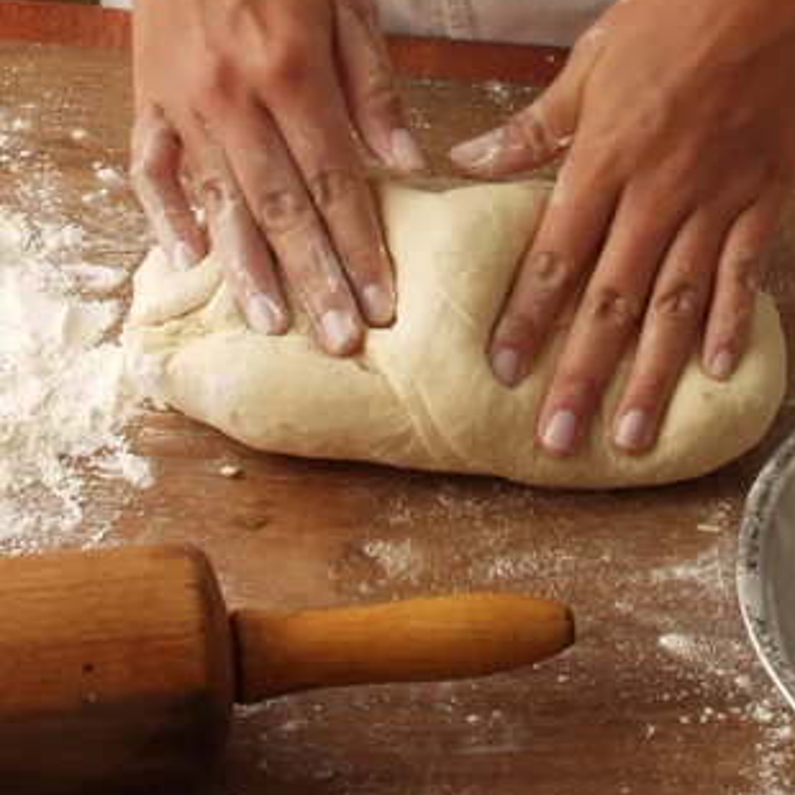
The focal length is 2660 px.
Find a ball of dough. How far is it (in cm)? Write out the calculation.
Location: (429, 362)
Edge pixels: (126, 332), (778, 403)
Size in pixels = sqrt((778 - 126)^2 + (403 - 332)^2) = 656 px
True size ≈ 26.0 cm
Distance = focal length * true size / size in pixels = 2660 * 26.0 / 656 = 105.4 cm
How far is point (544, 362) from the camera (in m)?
1.073
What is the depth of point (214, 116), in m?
1.084
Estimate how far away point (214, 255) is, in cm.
108.7
